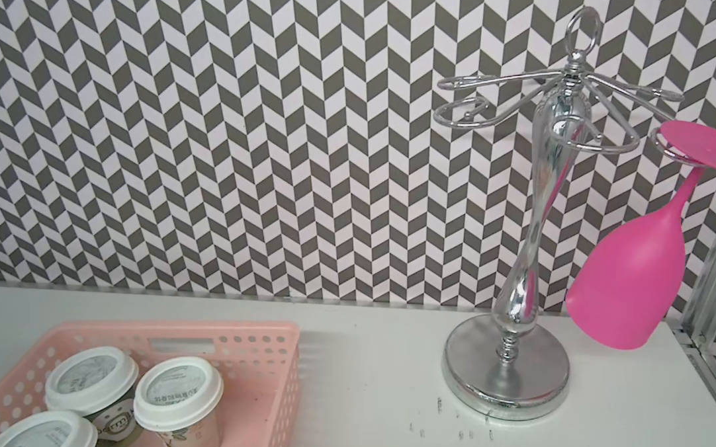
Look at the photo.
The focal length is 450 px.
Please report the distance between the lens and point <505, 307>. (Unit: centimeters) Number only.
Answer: 46.5
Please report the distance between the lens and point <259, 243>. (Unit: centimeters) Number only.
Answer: 61.6
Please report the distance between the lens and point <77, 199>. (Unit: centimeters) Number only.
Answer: 62.8
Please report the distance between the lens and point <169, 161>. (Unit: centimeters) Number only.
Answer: 58.6
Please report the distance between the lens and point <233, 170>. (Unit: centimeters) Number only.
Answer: 57.9
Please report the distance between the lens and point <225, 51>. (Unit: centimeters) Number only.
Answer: 52.0
